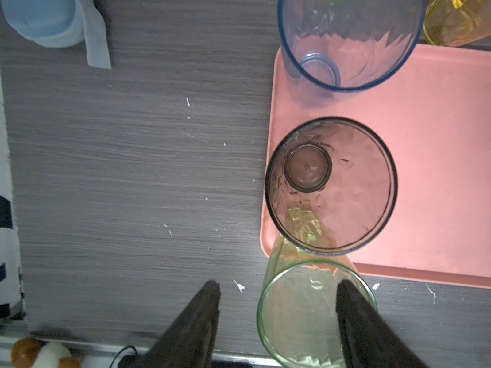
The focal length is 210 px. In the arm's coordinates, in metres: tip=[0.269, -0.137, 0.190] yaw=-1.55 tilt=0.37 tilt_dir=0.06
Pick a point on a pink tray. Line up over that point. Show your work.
Pink tray: pixel (466, 114)
Spot straight below the gripper: (276, 202)
Error right in the picture ~ 0.237 m
Error up in the picture ~ 0.105 m
Picture right, in the arm's axes = (cos(yaw), sin(yaw)) = (cos(-1.55), sin(-1.55)) = (0.021, -1.000)
Picture up, in the arm's axes = (-sin(yaw), cos(yaw)) = (1.000, 0.021)
Move = error right * picture right + error up * picture up = 0.237 * (0.021, -1.000) + 0.105 * (1.000, 0.021) = (0.110, -0.235) m
Goal = tip + move = (0.269, -0.137) + (0.110, -0.235) = (0.379, -0.372) m
Length of the move = sqrt(0.110**2 + (-0.235)**2) = 0.259 m
Lined up already (within 0.02 m)? 0.259 >= 0.02, so no
